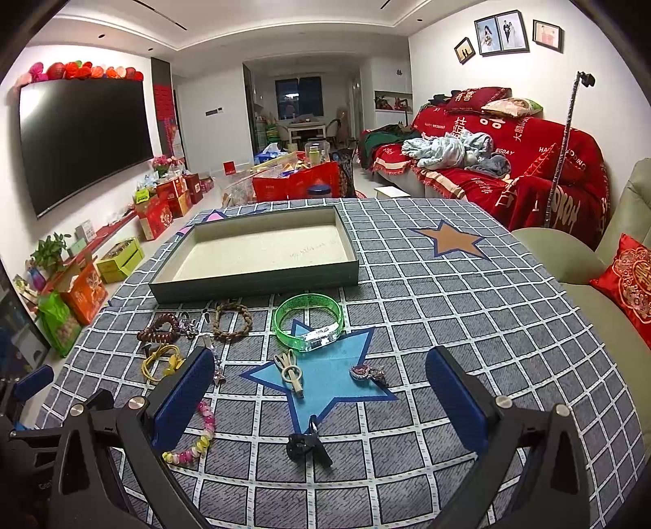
pixel x=326, y=196 depth from viewpoint ... 35 inches
d(the green tray at x=260, y=280, the small pink brooch at x=366, y=372) ... 7 inches
the green tray at x=260, y=280 camera distance ... 12 inches
3D distance between pixel x=310, y=86 and pixel x=347, y=83 ... 35 inches
the small pink brooch at x=366, y=372 or pixel x=347, y=83 in front ... the small pink brooch at x=366, y=372
pixel x=383, y=385 depth (from camera) ... 8 inches
measured depth of pixel x=438, y=383 ... 3 inches
